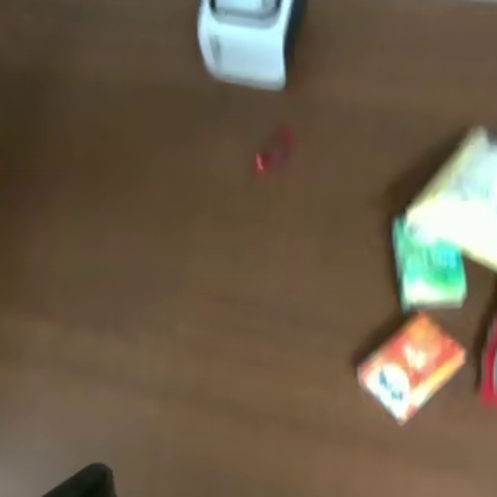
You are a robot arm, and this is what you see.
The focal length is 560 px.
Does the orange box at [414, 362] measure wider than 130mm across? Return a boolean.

false

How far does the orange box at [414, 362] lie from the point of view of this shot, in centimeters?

45.2

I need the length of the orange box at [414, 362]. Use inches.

3.0

